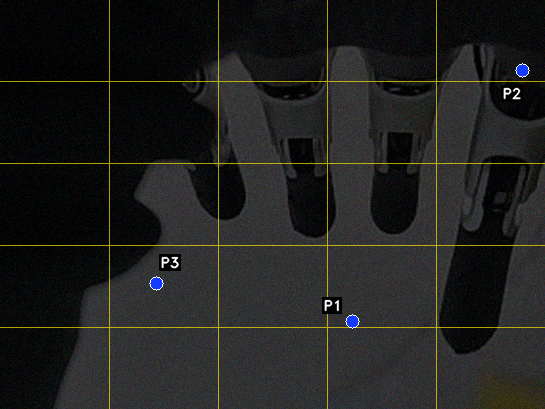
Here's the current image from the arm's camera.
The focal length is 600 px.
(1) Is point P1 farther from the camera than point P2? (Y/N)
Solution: Y
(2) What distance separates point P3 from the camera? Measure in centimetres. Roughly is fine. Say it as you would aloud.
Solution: sixty-four centimetres
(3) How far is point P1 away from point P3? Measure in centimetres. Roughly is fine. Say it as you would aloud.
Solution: twenty-one centimetres
